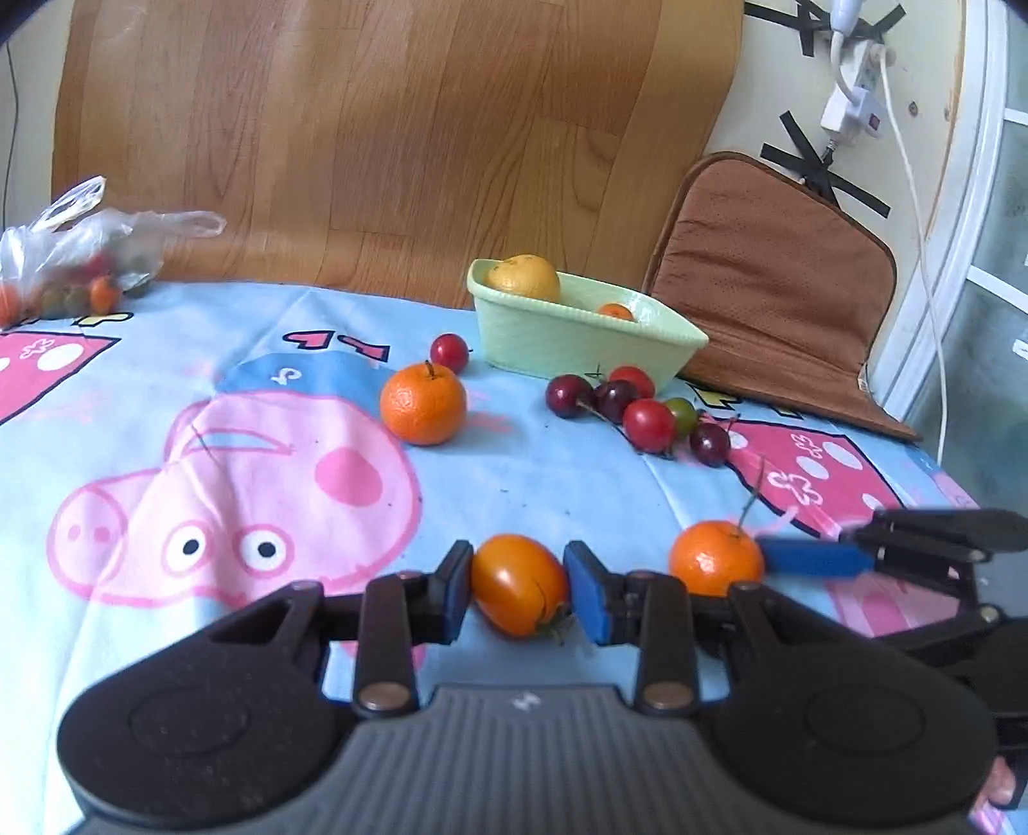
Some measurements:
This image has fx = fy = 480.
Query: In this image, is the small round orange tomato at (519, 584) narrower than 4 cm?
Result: yes
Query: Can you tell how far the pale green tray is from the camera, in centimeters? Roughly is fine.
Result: 30
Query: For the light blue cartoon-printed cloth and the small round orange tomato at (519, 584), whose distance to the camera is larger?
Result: light blue cartoon-printed cloth
